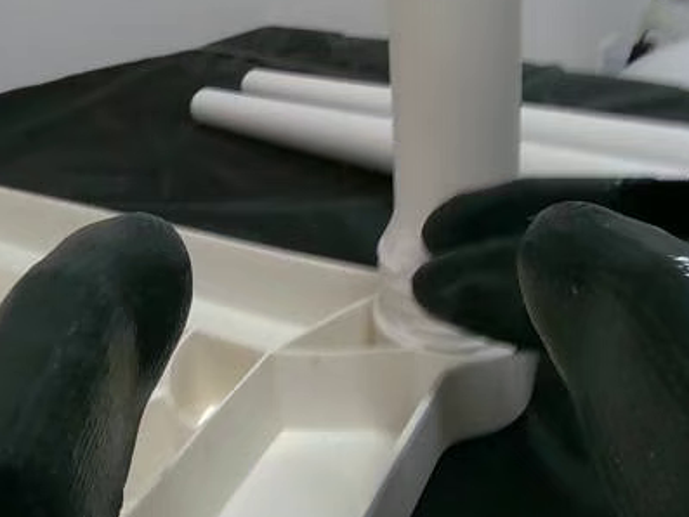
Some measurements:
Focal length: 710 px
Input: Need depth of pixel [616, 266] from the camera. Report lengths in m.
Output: about 0.081 metres
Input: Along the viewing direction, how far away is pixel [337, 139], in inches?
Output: about 16.0 inches
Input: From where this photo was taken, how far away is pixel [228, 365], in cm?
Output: about 23.2 centimetres
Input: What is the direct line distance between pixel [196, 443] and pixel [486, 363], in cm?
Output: about 8.7 centimetres
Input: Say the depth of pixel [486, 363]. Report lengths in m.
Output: about 0.213 metres
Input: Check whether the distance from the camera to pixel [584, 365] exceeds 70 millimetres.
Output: yep
